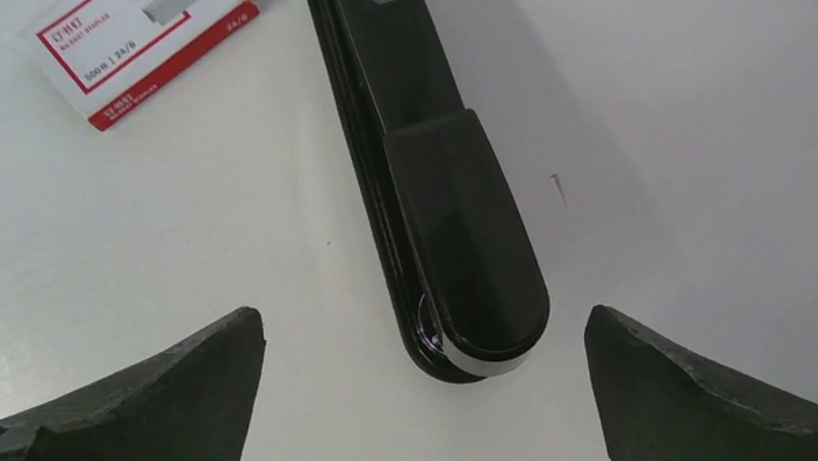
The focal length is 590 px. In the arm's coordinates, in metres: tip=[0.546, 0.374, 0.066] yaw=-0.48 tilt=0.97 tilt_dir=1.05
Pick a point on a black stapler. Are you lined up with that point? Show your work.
Black stapler: pixel (459, 260)
Where the gripper would land, going straight down: (423, 320)
Offset right in the image ≈ 0.009 m
Offset up in the image ≈ 0.015 m
Image right, in the arm's axes = (cos(yaw), sin(yaw)) = (cos(-0.48), sin(-0.48)) = (0.887, -0.462)
Image up, in the arm's axes = (-sin(yaw), cos(yaw)) = (0.462, 0.887)
Move = offset right × image right + offset up × image up = 0.009 × (0.887, -0.462) + 0.015 × (0.462, 0.887) = (0.015, 0.009) m
Target = tip + move = (0.546, 0.374) + (0.015, 0.009) = (0.561, 0.383) m
Distance to move = √(0.015² + 0.009²) = 0.017 m
Lined up (within 0.02 m)? 0.017 < 0.02, so yes
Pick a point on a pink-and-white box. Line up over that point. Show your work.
Pink-and-white box: pixel (131, 29)
Where the gripper would land, going straight down: (423, 320)
Offset right in the image ≈ -0.094 m
Offset up in the image ≈ 0.094 m
Image right, in the arm's axes = (cos(yaw), sin(yaw)) = (cos(-0.48), sin(-0.48)) = (0.887, -0.462)
Image up, in the arm's axes = (-sin(yaw), cos(yaw)) = (0.462, 0.887)
Move = offset right × image right + offset up × image up = -0.094 × (0.887, -0.462) + 0.094 × (0.462, 0.887) = (-0.040, 0.127) m
Target = tip + move = (0.546, 0.374) + (-0.040, 0.127) = (0.506, 0.501) m
Distance to move = √((-0.040)² + 0.127²) = 0.133 m
Already lined up (within 0.02 m)? 0.133 ≥ 0.02, so no
